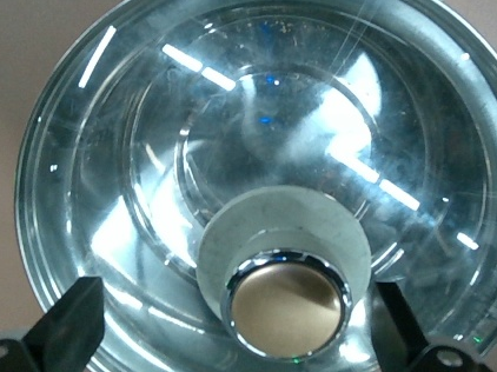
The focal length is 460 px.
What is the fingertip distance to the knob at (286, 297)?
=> About 26 millimeters.
